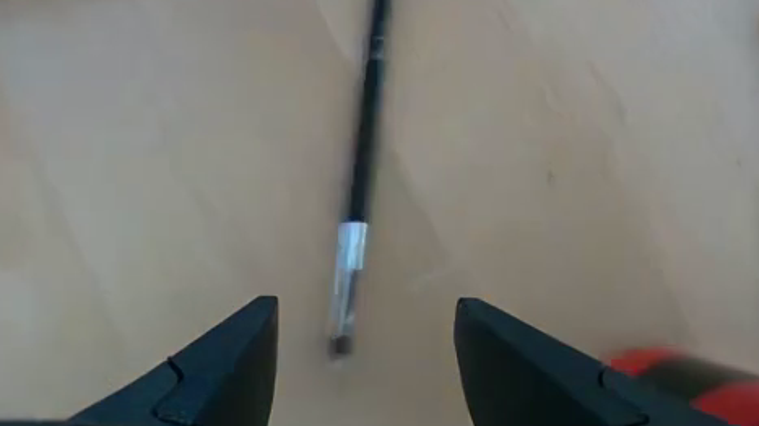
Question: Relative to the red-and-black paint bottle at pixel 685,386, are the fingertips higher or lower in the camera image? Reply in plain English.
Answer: In the camera image, the fingertips appear higher than the red-and-black paint bottle at pixel 685,386.

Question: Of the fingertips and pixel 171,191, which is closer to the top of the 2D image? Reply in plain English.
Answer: Pixel 171,191 is closer to the top edge than the fingertips.

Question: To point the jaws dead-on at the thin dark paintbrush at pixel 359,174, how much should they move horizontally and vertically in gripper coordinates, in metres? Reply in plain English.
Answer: The in-plane displacement from the gripper axis to the thin dark paintbrush at pixel 359,174 amounts to 0.001 metres to the right and 0.021 metres up.

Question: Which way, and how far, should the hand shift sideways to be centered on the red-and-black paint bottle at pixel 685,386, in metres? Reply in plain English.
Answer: Laterally, the red-and-black paint bottle at pixel 685,386 lies away from the gripper tips by 0.066 metres to the right.

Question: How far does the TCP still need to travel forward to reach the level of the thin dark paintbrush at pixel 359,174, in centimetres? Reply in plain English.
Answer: The forward distance from the fingertips along the gripper's pointing direction to the thin dark paintbrush at pixel 359,174 is 4.0 centimetres.

